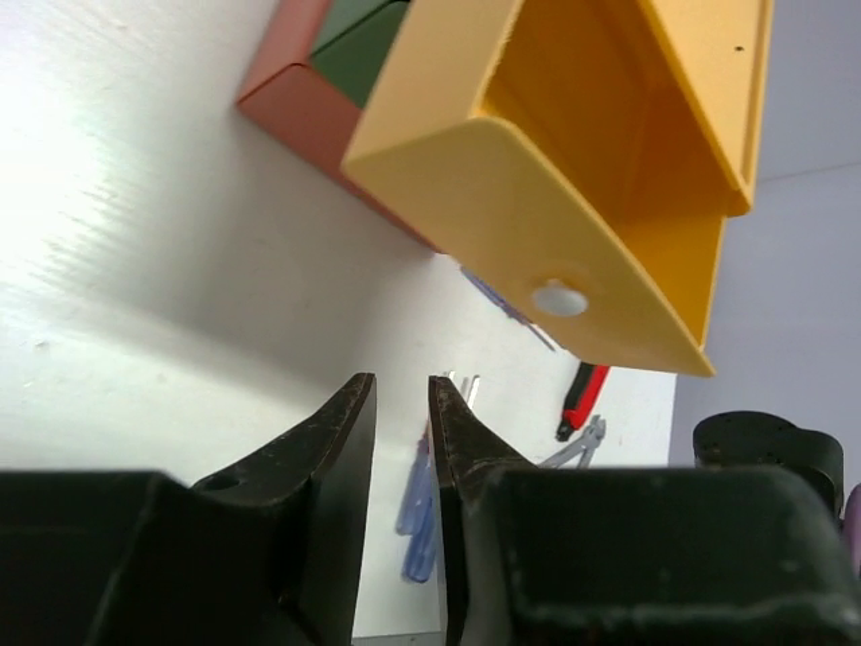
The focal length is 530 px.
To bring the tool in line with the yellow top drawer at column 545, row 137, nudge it right.
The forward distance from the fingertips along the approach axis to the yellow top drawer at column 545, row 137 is 15.2 cm.
